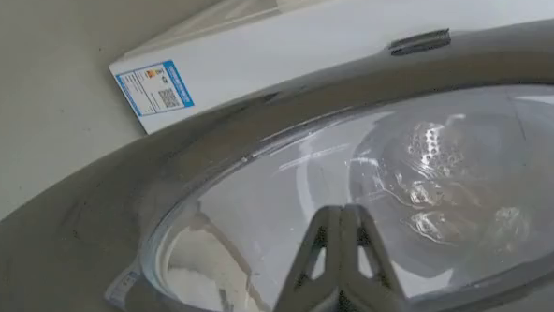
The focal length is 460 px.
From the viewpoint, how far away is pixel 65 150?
657 millimetres

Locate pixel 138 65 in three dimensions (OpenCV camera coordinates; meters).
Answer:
(-0.207, -0.136, 0.747)

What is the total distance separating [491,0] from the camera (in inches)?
21.93

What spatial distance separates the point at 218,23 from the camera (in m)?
0.771

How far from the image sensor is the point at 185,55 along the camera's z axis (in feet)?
2.426

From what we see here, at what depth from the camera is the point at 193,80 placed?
0.752m

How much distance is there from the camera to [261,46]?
696 millimetres

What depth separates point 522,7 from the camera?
1.792 ft

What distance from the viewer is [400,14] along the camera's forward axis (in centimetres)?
60.6

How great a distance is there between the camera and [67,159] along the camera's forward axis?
0.657 m
